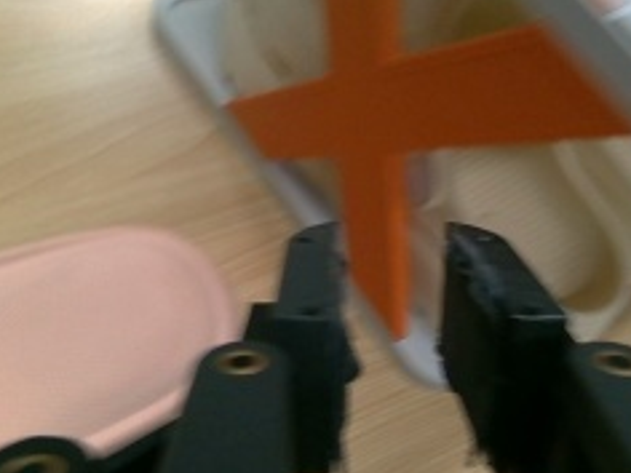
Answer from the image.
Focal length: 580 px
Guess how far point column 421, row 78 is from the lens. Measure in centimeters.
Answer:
Somewhere near 18.5 cm.
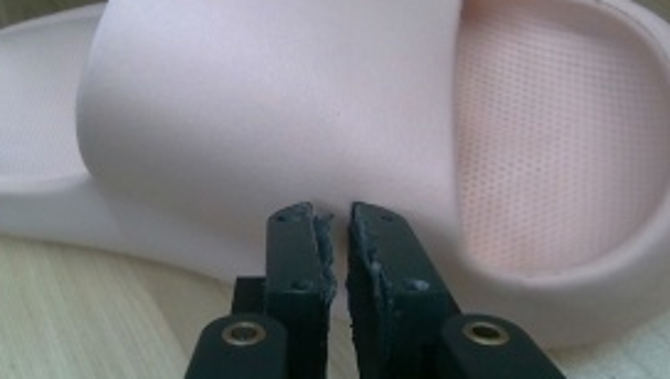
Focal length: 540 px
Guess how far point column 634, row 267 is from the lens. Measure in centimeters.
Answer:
Somewhere near 12.0 cm.
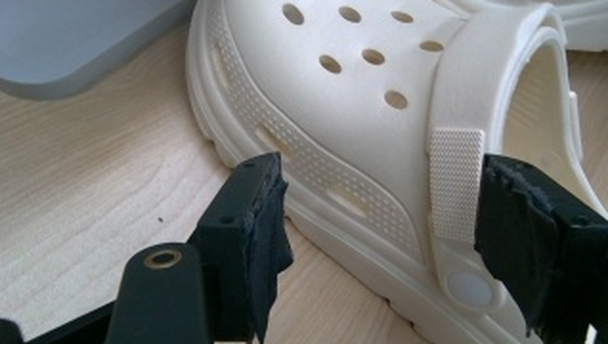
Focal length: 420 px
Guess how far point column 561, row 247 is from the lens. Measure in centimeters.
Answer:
Somewhere near 6.9 cm.
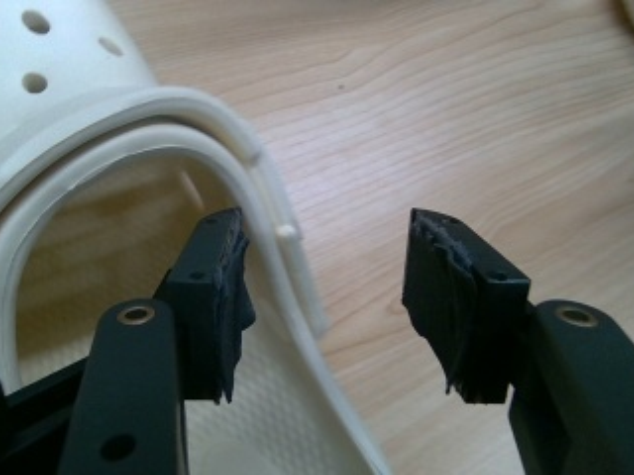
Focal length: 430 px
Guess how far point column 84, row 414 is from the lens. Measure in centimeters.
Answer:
Somewhere near 5.0 cm.
